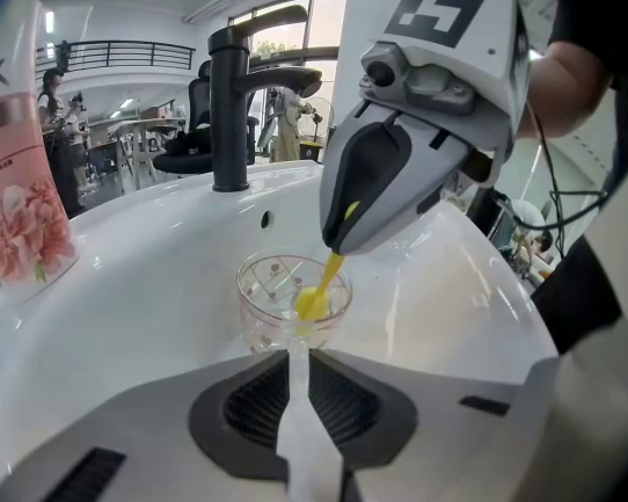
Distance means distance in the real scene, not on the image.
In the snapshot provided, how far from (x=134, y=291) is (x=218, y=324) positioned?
0.281 feet

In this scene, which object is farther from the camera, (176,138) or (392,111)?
(176,138)

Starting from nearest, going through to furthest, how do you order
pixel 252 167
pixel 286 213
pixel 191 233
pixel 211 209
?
pixel 191 233, pixel 211 209, pixel 286 213, pixel 252 167

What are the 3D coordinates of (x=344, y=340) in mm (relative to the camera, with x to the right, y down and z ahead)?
(37, 104, 189)

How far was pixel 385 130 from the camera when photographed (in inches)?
4.14

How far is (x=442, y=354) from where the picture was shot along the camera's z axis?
0.177 meters

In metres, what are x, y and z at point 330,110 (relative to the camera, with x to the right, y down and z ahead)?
(0.358, -2.580, 2.754)

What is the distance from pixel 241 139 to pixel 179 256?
0.142 m

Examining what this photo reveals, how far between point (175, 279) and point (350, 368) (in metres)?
0.129

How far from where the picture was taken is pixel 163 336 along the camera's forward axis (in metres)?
0.092

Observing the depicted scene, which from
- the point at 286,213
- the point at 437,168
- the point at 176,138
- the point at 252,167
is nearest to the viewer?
the point at 437,168

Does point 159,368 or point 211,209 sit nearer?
point 159,368

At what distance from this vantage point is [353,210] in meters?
0.116

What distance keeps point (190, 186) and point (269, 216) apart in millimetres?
107

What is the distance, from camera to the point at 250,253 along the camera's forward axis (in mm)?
180

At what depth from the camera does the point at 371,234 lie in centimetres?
10.9

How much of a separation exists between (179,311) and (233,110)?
0.197 m

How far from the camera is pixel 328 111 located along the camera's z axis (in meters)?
2.768

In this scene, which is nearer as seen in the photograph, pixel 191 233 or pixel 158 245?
pixel 158 245

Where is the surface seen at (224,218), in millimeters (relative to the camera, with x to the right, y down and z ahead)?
(-81, -31, 146)

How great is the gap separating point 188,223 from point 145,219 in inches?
1.62

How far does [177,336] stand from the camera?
0.104 metres

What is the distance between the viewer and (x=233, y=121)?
14.7 cm
